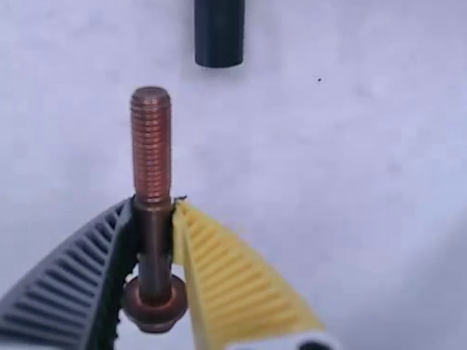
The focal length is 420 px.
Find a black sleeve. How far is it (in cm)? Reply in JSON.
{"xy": [218, 14], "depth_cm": 14.5}
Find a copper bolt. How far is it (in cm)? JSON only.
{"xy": [150, 153], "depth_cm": 10.5}
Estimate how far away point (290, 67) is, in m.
0.172
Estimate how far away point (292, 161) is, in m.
0.189
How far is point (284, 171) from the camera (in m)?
0.191
